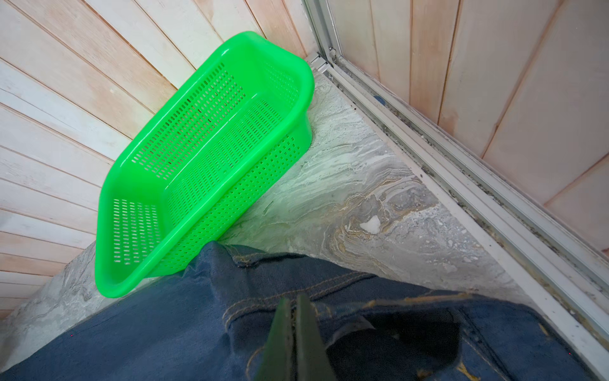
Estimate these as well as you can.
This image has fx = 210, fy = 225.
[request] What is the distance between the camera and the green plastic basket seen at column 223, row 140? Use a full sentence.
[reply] Looking through the camera, the green plastic basket seen at column 223, row 140 is about 42.4 centimetres away.
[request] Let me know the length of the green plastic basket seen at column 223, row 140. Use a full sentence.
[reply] Physically, the green plastic basket seen at column 223, row 140 is about 36.9 centimetres in length.
